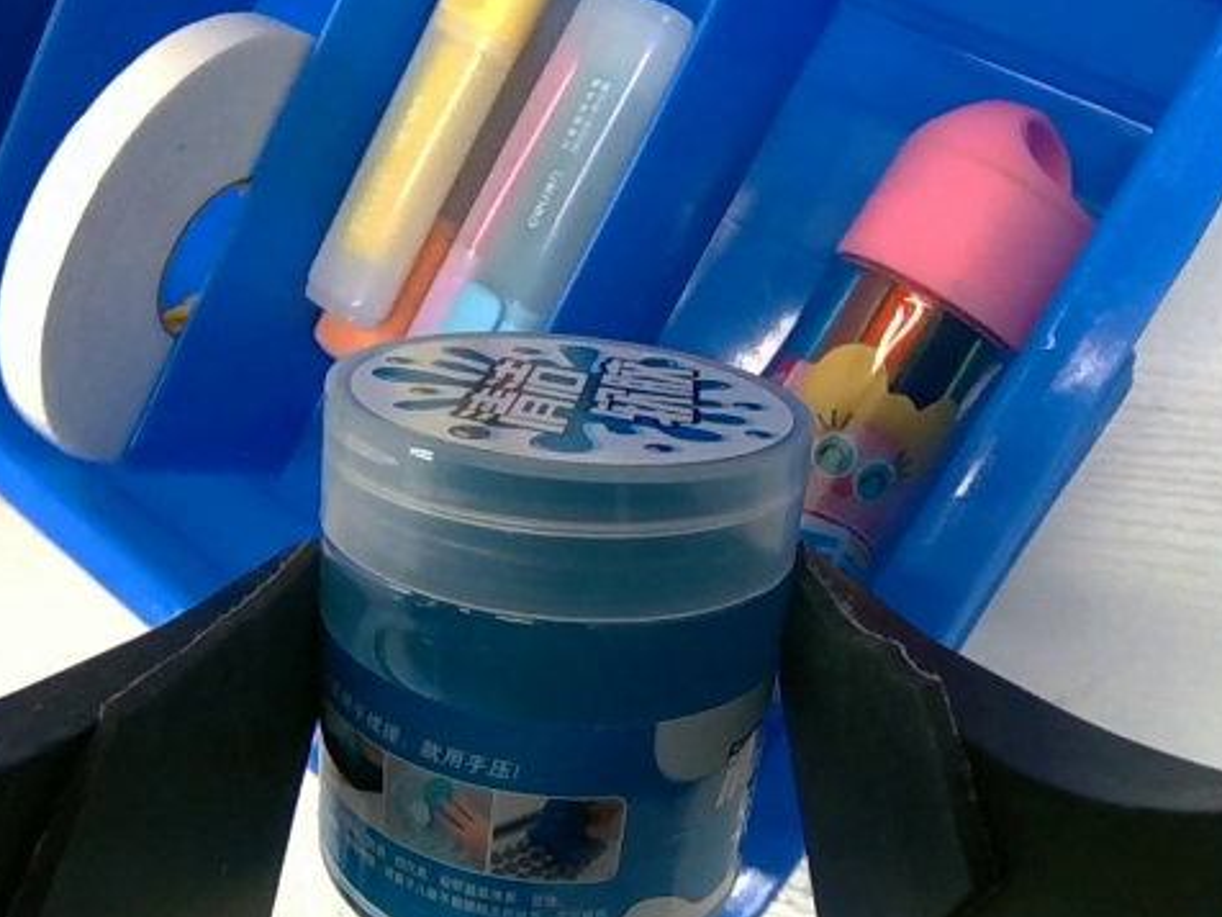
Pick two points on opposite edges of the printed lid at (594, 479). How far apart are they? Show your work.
True span ≈ 5.7 cm
Opposite edges: (324, 462), (801, 492)
Span in pixels = sqrt((801 - 324)^2 + (492 - 462)^2) = 478 px
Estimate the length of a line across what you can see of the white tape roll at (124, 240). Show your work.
True span ≈ 9.6 cm
Opposite edges: (31, 425), (219, 17)
Span in pixels = sqrt((219 - 31)^2 + (425 - 17)^2) = 449 px
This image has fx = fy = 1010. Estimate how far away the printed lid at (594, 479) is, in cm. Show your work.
Depth = focal length * true span / span in pixels = 1010 * 5.7 / 478 = 12.0 cm
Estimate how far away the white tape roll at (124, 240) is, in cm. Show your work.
Depth = focal length * true span / span in pixels = 1010 * 9.6 / 449 = 21.6 cm
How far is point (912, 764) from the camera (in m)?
0.087
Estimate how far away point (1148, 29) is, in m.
0.177
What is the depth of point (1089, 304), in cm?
15.0
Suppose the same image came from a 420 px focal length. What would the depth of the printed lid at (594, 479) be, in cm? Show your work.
Depth = focal length * true span / span in pixels = 420 * 5.7 / 478 = 5.0 cm
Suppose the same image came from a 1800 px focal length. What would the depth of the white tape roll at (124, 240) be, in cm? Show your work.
Depth = focal length * true span / span in pixels = 1800 * 9.6 / 449 = 38.5 cm
